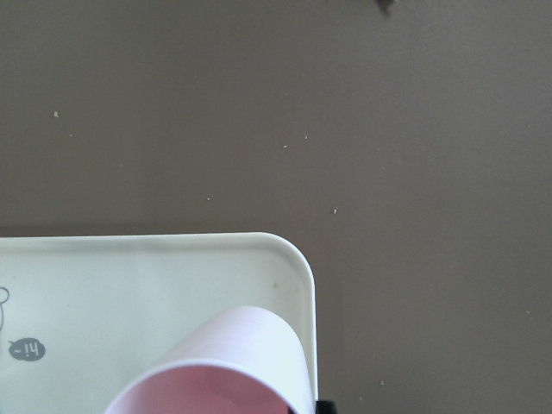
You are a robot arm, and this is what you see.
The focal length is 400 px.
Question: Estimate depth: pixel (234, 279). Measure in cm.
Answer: Pixel (234, 279) sits about 26.1 cm away.

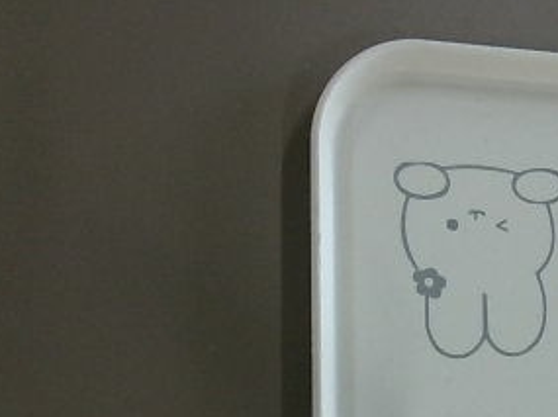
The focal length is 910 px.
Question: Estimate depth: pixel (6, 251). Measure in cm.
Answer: Pixel (6, 251) sits about 26.8 cm away.

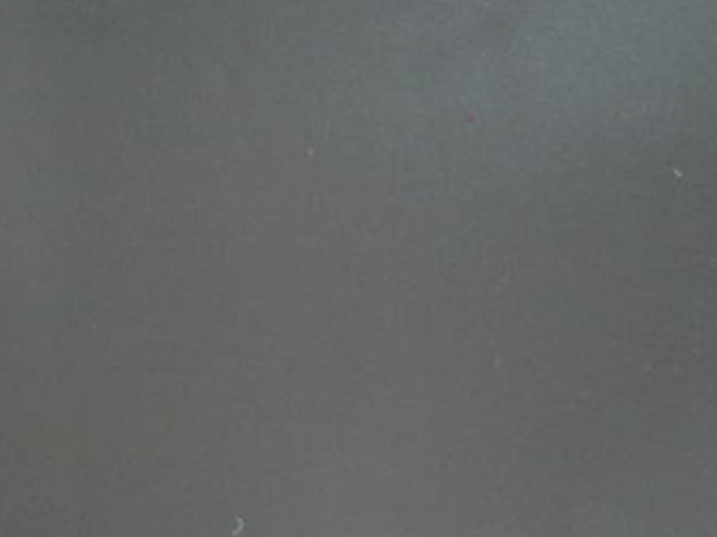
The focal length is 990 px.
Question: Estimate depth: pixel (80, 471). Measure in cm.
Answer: Pixel (80, 471) sits about 20.7 cm away.

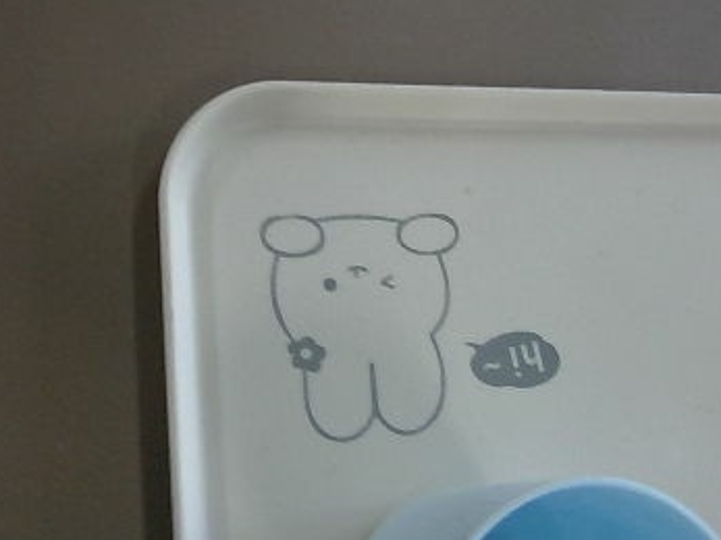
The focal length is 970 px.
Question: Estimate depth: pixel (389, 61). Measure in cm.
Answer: Pixel (389, 61) sits about 29.3 cm away.

